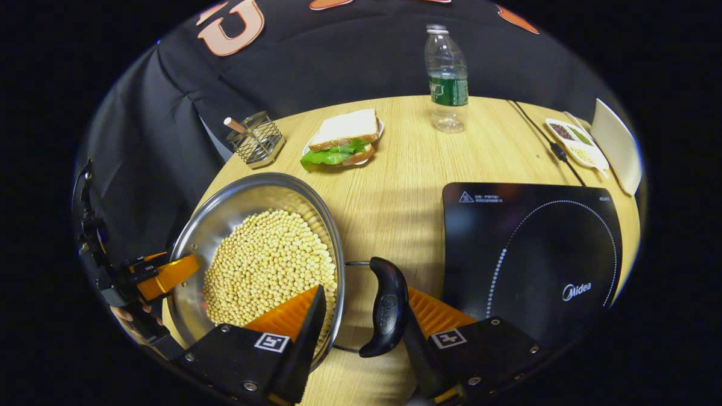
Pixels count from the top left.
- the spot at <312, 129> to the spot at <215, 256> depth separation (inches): 9.0
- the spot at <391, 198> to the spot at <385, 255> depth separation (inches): 1.9
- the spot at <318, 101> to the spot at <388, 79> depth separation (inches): 5.7
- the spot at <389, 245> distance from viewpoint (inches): 8.1
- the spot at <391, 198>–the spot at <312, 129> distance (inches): 12.6
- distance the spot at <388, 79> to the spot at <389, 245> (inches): 21.6
